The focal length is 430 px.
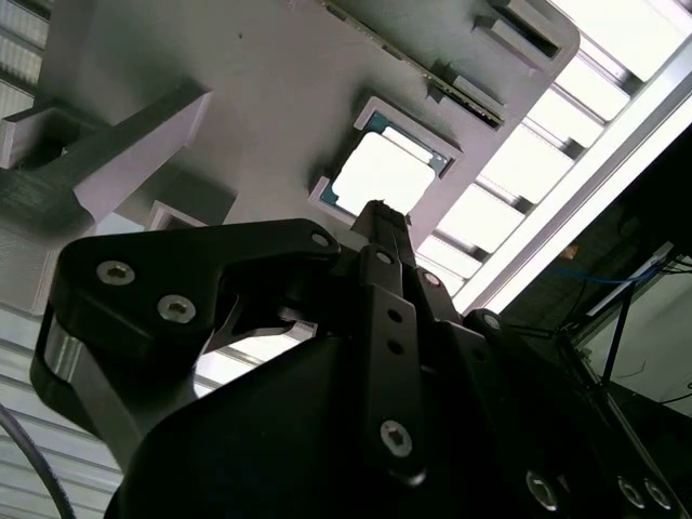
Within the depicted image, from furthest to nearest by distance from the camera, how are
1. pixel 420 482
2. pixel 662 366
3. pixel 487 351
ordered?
pixel 662 366
pixel 487 351
pixel 420 482

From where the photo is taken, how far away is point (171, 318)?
0.073 m

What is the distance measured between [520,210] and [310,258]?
186 mm

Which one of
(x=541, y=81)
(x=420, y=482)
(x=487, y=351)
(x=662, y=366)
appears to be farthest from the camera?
(x=662, y=366)

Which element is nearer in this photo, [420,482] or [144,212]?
[420,482]

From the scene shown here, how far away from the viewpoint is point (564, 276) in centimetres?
123.6

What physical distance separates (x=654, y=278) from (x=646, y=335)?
208 mm

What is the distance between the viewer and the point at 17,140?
0.190 metres

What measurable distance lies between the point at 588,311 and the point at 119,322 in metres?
1.164

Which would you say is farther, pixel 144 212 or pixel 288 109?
pixel 144 212

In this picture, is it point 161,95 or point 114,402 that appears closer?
point 114,402

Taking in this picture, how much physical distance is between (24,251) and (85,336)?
0.042 metres

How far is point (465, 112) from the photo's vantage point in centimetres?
19.4

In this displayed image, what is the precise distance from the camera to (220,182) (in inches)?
9.30

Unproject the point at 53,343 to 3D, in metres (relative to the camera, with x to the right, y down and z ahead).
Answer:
(-0.053, 0.016, 0.077)

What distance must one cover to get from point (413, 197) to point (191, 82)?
125 millimetres

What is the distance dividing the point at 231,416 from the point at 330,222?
0.628ft

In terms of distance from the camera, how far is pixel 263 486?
0.187ft

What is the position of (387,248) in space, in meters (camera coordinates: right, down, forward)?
(0.013, -0.003, 0.135)

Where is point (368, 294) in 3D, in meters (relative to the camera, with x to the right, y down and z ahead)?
(0.005, 0.009, 0.099)

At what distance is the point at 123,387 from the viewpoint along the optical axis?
0.070 m

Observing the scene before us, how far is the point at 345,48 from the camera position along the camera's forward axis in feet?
0.656

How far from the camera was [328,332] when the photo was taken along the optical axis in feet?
0.361
